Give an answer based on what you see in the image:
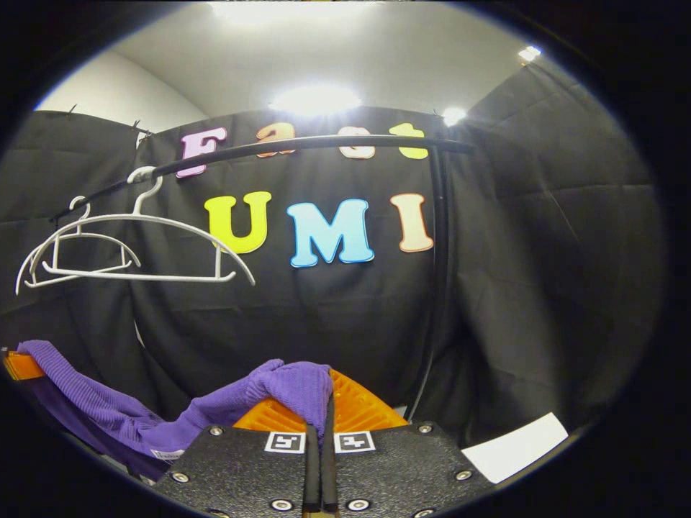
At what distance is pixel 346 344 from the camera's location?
3.335 ft

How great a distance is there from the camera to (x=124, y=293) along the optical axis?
27.61 inches

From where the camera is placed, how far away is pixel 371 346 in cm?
104.5

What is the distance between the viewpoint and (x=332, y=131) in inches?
43.35

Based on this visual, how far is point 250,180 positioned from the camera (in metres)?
1.01

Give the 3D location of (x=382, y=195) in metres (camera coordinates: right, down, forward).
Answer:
(0.192, -0.362, 1.117)

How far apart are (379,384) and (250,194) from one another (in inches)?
50.25

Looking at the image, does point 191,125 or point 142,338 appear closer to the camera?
point 142,338

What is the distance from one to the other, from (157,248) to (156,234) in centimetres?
8.6

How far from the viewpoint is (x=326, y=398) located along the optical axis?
95 mm

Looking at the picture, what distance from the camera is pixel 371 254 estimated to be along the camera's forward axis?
1.08 meters

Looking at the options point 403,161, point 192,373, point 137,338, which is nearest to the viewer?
point 137,338

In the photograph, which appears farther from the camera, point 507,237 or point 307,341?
point 307,341

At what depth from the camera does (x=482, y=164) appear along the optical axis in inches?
34.78

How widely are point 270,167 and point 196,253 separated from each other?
1.950ft

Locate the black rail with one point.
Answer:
[305,144]

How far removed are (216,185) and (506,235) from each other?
1354 millimetres

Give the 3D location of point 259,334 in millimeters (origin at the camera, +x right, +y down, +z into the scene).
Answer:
(-378, 387, 933)
